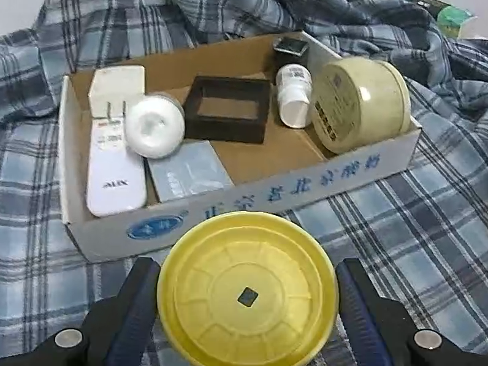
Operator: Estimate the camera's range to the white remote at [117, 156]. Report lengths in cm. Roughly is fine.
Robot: Approx. 26 centimetres.
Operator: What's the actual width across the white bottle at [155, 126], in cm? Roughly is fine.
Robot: Approx. 4 centimetres.
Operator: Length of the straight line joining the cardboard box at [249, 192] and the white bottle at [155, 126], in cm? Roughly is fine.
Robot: Approx. 7 centimetres.
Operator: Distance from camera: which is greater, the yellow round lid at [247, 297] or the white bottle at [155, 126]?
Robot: The white bottle.
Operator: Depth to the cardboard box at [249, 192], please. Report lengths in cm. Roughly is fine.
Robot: Approx. 21 centimetres.
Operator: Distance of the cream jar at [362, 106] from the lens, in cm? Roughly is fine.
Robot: Approx. 23 centimetres.
